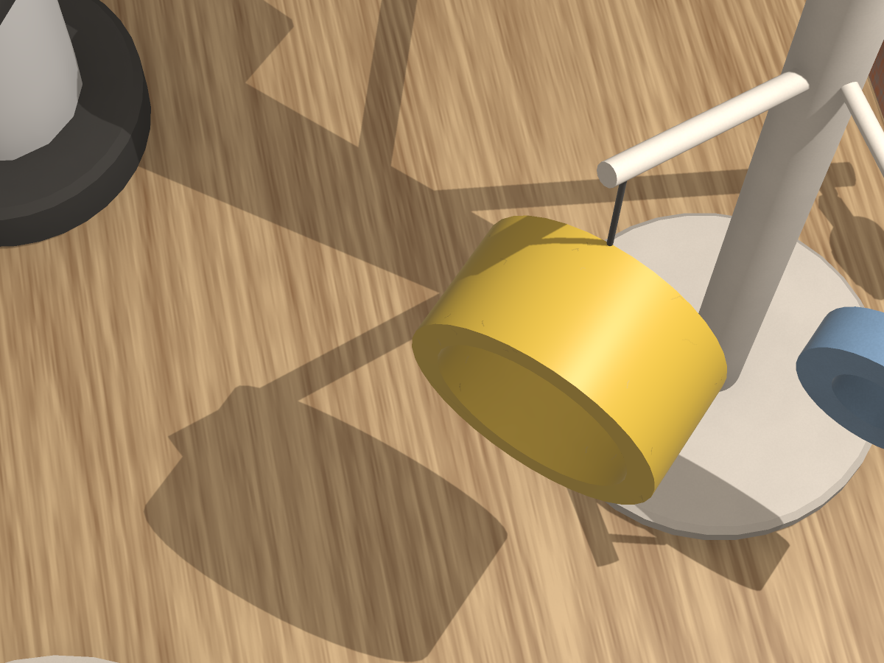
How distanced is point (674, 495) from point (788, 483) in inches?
2.02

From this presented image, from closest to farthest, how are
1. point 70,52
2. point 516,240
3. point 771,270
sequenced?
1. point 516,240
2. point 771,270
3. point 70,52

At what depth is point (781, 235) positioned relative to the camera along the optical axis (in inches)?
26.36

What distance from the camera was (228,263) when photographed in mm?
853

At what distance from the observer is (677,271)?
83.8 centimetres

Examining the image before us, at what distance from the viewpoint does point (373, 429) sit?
32.30 inches

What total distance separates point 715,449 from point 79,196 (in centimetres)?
31.4

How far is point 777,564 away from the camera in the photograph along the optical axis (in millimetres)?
797

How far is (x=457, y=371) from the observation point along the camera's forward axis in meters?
0.637

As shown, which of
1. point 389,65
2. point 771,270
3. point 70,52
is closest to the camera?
point 771,270

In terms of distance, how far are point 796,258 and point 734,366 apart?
8.1 centimetres

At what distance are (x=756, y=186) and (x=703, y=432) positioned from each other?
0.611 ft

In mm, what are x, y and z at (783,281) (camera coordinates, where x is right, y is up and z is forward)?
(159, 23, 837)

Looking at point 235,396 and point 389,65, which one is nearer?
point 235,396

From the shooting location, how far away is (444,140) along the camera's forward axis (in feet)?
2.891

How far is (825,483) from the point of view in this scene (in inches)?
31.40

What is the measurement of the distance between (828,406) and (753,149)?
9.82 inches

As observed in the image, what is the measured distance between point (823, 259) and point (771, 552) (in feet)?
0.466

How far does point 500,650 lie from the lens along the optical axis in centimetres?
78.1

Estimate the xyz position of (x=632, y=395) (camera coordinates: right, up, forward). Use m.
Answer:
(0.061, -0.020, 0.573)

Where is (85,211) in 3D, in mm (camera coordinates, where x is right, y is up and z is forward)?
(-168, 57, 849)
